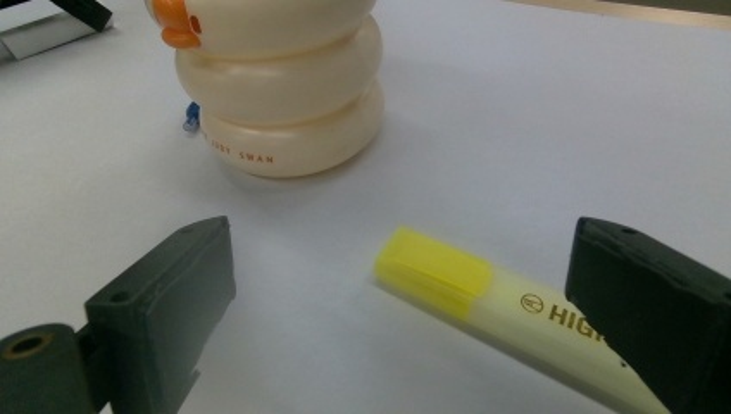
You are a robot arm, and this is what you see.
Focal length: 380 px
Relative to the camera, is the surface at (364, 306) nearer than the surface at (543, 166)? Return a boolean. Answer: true
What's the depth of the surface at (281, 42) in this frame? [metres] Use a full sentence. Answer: The range from the camera to the surface at (281, 42) is 0.144 metres.
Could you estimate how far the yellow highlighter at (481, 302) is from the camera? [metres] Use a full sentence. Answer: The camera is separated from the yellow highlighter at (481, 302) by 0.129 metres.
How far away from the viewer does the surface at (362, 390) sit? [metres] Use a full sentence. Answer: Seen from the camera, the surface at (362, 390) lies at a depth of 0.124 metres.
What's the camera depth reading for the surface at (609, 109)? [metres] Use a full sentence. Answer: Looking through the camera, the surface at (609, 109) is about 0.225 metres away.
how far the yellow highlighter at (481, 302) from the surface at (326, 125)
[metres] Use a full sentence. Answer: The straight-line distance between the yellow highlighter at (481, 302) and the surface at (326, 125) is 0.105 metres.
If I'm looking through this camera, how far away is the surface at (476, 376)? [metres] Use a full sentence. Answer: The surface at (476, 376) lies at roughly 0.125 metres from the camera.
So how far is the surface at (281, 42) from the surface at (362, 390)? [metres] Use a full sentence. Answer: A straight line from the surface at (281, 42) to the surface at (362, 390) would be 0.130 metres long.
